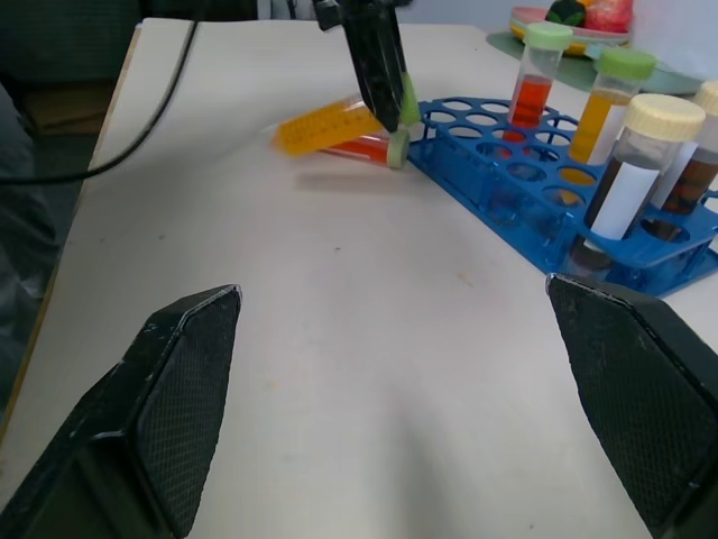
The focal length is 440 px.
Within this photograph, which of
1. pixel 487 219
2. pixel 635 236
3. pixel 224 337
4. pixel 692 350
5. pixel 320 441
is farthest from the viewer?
pixel 487 219

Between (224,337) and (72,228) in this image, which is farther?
(72,228)

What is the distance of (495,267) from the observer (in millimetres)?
300

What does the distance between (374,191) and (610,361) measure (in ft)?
0.974

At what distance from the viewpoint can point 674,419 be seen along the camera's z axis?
0.062 meters

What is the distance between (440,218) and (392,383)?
0.160 meters

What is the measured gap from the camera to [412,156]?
1.286 feet

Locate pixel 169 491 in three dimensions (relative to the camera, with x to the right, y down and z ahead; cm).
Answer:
(-2.7, 3.2, 6.4)

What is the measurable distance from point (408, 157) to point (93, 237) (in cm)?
25.8

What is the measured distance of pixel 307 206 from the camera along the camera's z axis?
1.109 feet

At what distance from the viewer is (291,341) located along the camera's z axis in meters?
0.236

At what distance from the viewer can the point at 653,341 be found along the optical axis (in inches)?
2.66

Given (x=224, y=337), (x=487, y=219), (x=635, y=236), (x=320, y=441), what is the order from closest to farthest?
(x=224, y=337)
(x=320, y=441)
(x=635, y=236)
(x=487, y=219)

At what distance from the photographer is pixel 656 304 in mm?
74

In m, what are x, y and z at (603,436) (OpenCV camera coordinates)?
(0.045, 0.030, 0.079)

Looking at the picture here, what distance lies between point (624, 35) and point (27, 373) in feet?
2.882

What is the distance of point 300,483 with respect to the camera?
0.179m

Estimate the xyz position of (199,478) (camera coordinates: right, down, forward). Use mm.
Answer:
(-26, 35, 73)

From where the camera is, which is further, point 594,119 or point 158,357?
point 594,119

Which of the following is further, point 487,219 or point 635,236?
point 487,219

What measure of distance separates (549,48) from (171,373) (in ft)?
1.146

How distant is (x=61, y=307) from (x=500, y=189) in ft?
0.947

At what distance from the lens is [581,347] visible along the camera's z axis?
87 millimetres
